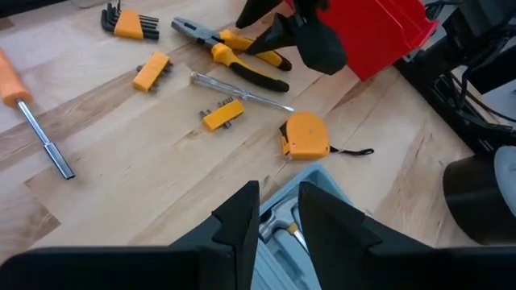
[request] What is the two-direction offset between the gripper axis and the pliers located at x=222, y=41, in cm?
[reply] left: 5.8, up: 6.9
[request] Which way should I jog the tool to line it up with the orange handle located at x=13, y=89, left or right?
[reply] left
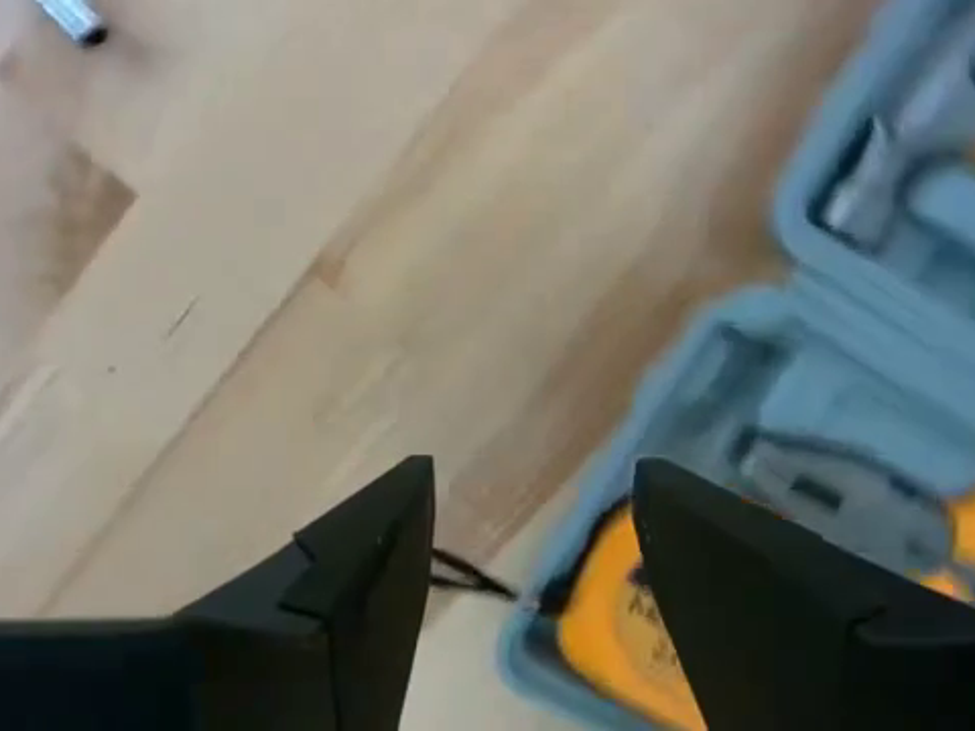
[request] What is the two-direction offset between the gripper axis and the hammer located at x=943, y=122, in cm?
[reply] right: 9.5, up: 5.8
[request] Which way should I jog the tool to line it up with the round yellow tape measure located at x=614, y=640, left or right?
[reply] right
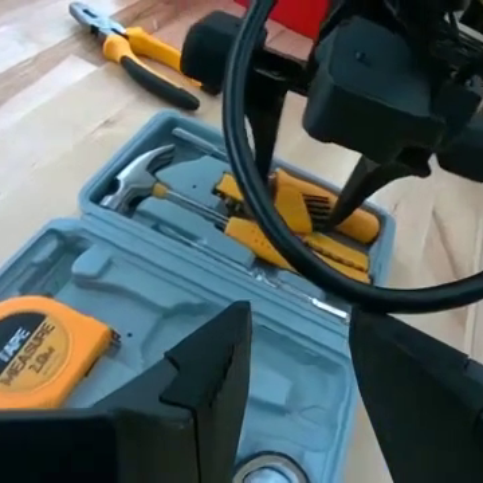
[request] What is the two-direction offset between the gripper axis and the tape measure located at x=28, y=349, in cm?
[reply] left: 12.3, down: 5.9
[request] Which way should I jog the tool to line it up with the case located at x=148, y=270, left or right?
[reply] left
